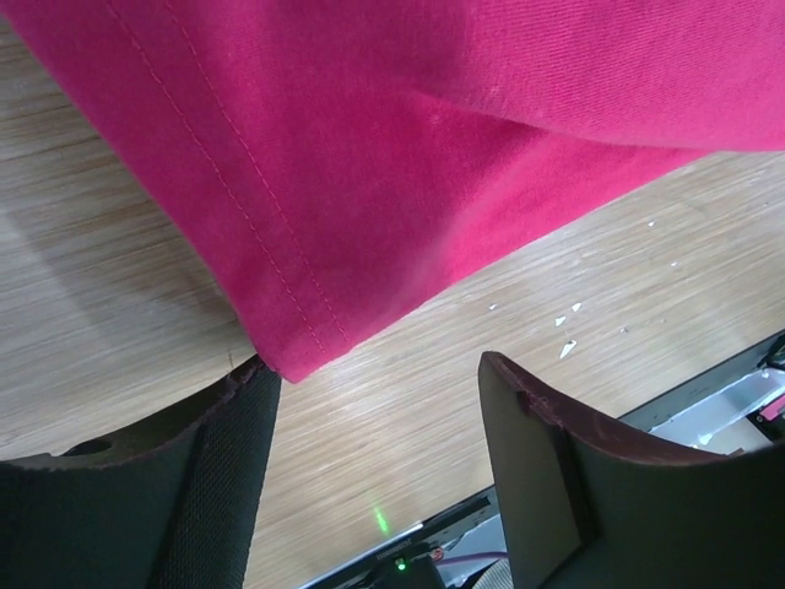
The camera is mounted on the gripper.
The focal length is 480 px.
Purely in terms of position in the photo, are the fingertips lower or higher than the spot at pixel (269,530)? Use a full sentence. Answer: In the photo, the fingertips appear higher than the spot at pixel (269,530).
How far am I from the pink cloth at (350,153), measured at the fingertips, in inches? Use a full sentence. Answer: Measured at the fingertips, my distance to the pink cloth at (350,153) is 2.7 inches.
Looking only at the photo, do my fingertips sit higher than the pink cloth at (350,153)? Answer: No.
